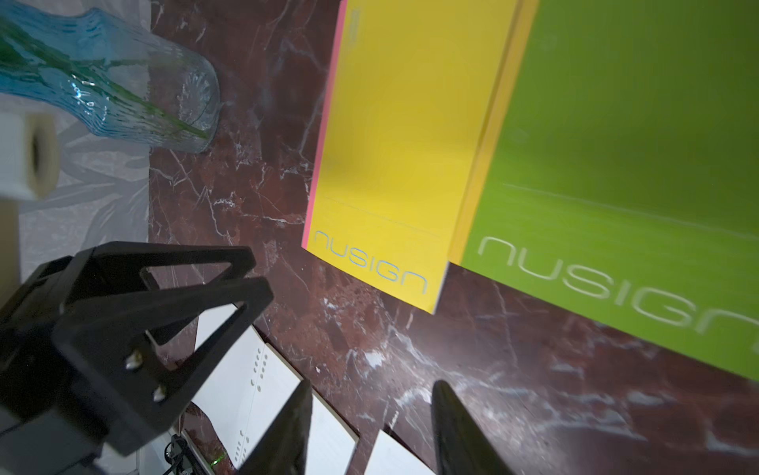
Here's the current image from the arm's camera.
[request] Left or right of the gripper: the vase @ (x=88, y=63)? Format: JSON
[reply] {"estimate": "left"}
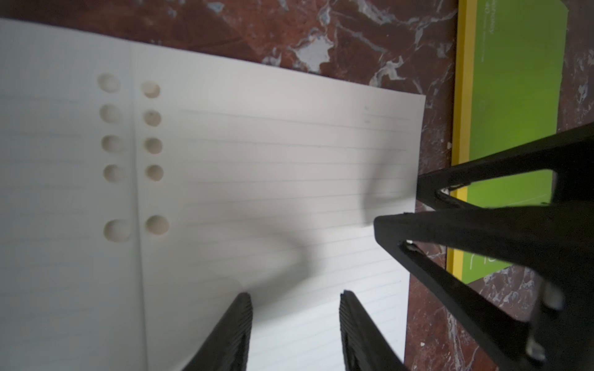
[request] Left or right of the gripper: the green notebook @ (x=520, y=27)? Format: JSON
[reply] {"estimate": "right"}
